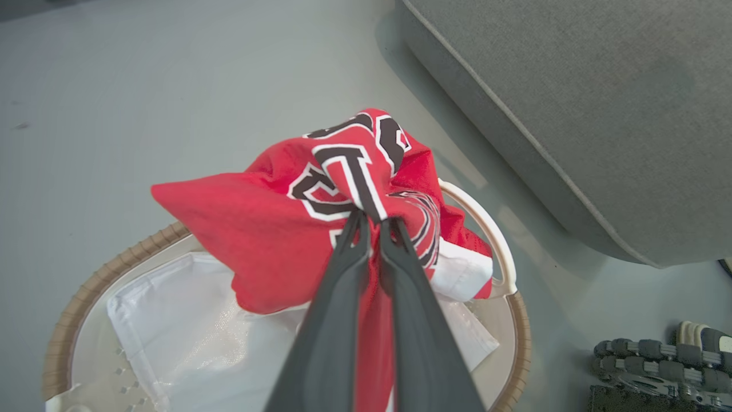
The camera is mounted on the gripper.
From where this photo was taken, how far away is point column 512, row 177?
19.1 in
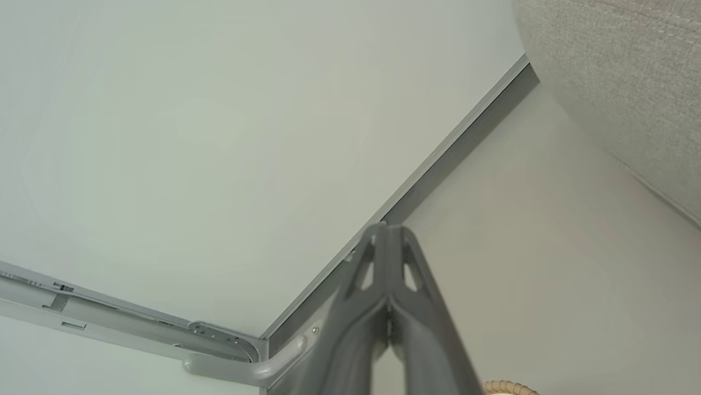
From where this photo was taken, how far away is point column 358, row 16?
23.8 in
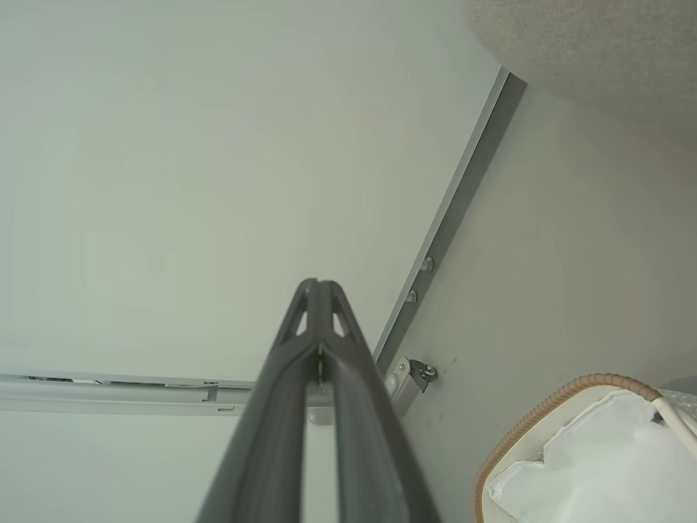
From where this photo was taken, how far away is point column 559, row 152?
23.7 in
